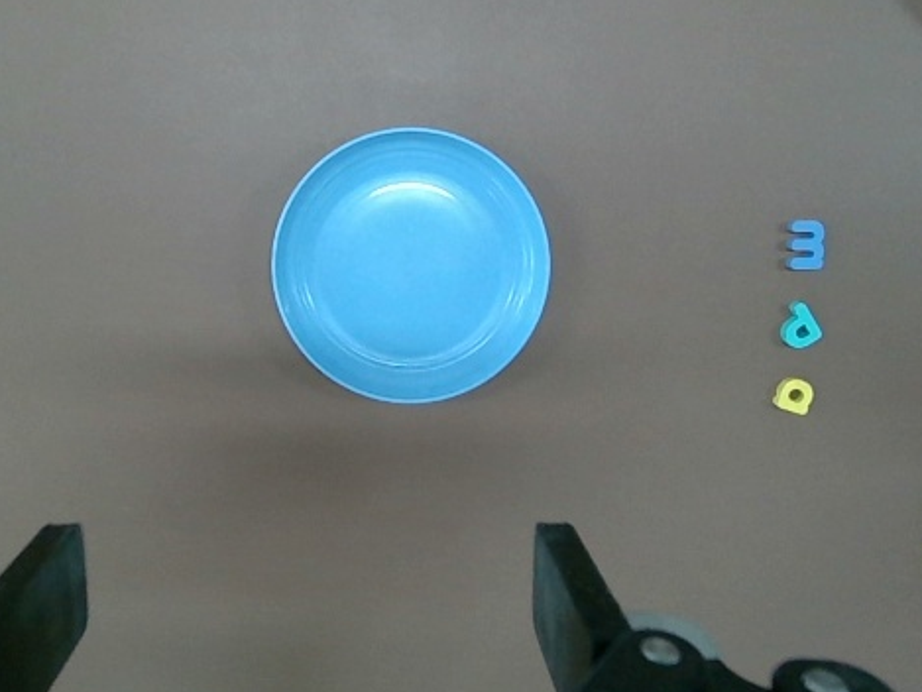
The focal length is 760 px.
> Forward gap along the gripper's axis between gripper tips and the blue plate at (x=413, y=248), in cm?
about 40 cm
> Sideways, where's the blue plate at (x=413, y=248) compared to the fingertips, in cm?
right 5 cm
